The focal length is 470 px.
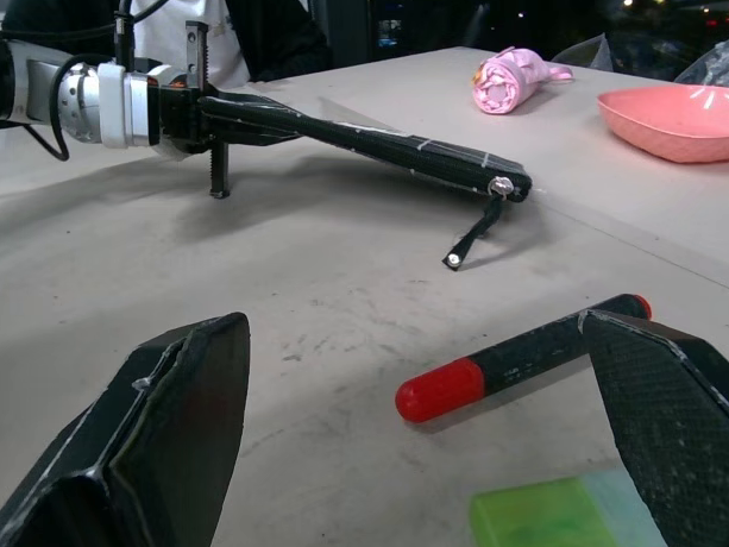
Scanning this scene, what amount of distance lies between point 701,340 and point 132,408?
3.28 inches

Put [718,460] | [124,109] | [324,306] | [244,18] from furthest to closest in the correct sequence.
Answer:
[244,18]
[124,109]
[324,306]
[718,460]

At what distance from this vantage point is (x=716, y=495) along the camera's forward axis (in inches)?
2.46

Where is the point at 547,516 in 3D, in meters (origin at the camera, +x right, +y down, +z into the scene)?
(0.054, 0.071, 0.140)

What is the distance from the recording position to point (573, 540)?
133 millimetres

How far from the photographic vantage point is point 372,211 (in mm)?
336

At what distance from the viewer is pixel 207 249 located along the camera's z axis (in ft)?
1.003

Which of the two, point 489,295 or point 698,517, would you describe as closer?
point 698,517

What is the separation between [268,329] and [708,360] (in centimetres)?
19.3

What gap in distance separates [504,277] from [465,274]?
0.070 feet

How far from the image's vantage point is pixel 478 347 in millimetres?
218

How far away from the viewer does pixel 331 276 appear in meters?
0.272

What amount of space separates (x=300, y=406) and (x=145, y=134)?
0.234 metres

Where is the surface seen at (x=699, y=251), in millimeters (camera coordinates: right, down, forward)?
(194, -13, 277)

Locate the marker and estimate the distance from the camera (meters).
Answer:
(508, 357), 0.190 meters

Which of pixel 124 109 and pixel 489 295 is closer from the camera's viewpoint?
pixel 489 295

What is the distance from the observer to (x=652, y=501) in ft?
0.252

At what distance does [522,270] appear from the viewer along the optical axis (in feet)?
0.883
